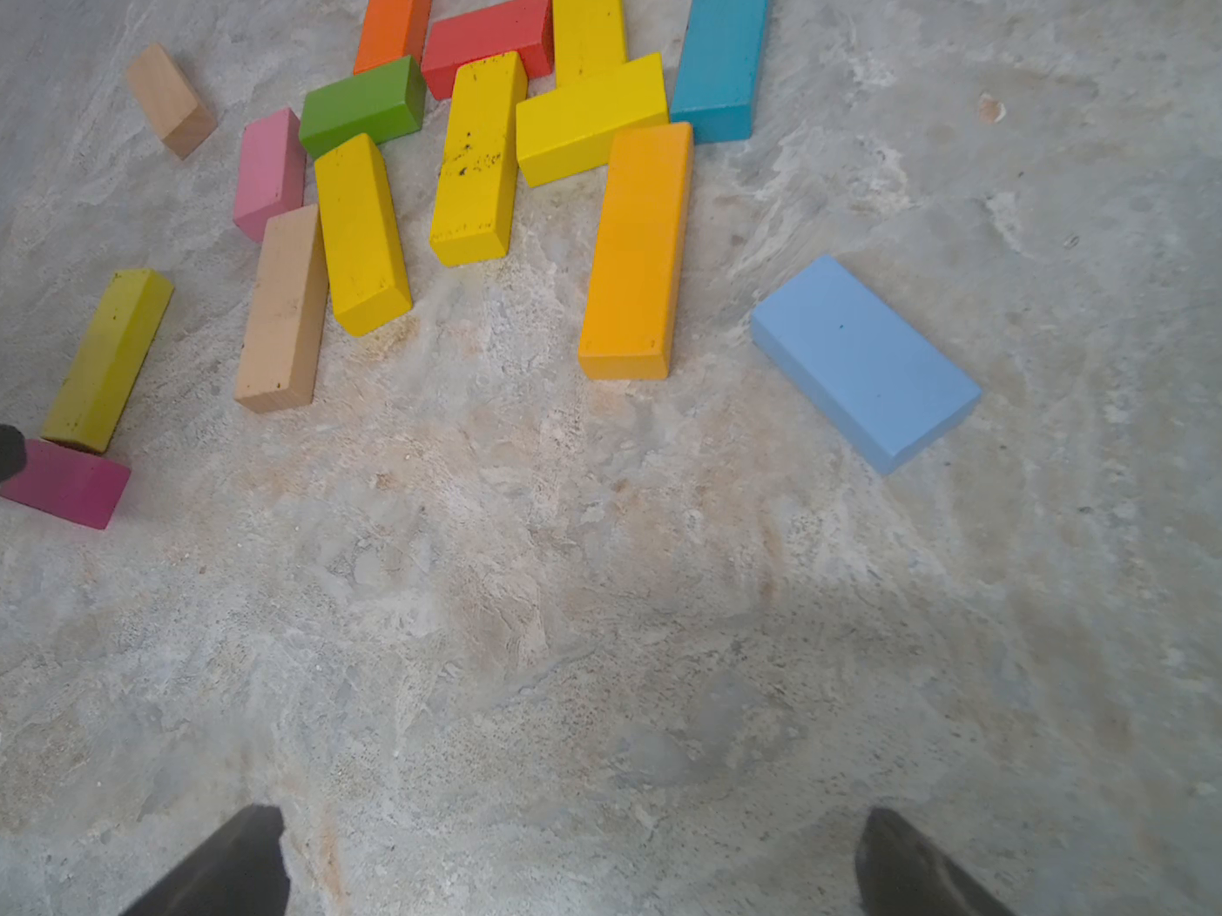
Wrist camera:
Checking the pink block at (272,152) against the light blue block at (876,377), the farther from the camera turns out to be the pink block.
